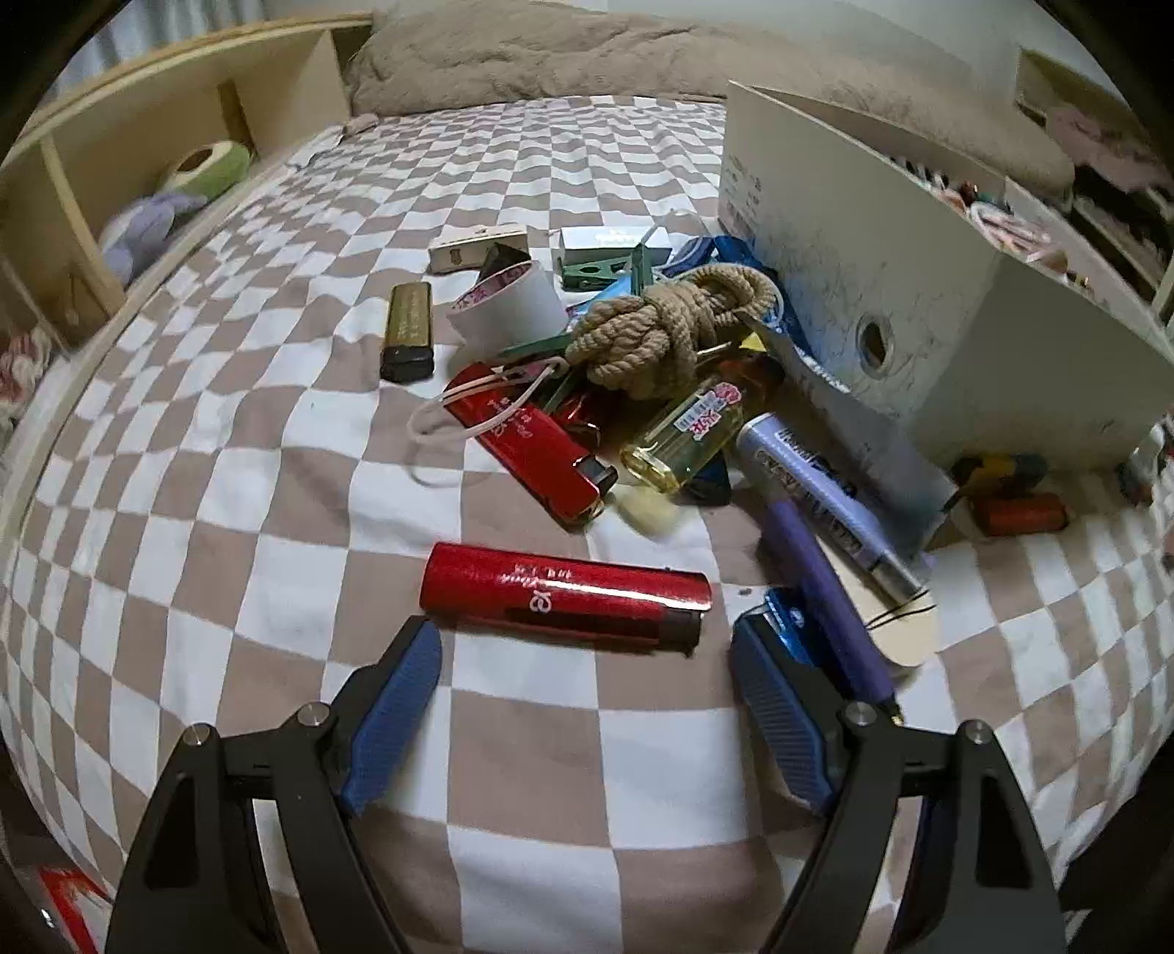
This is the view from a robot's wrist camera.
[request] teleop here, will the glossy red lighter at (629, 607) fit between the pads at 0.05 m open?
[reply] Yes.
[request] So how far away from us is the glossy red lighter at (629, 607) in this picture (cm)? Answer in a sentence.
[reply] The glossy red lighter at (629, 607) appears at a camera distance of 11.7 cm.
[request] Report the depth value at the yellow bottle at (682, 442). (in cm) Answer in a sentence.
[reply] The z-distance from the camera to the yellow bottle at (682, 442) is 13.6 cm.
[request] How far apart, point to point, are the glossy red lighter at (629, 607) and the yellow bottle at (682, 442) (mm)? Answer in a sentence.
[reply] In the real scene, the glossy red lighter at (629, 607) and the yellow bottle at (682, 442) are separated by 53 mm, point to point.
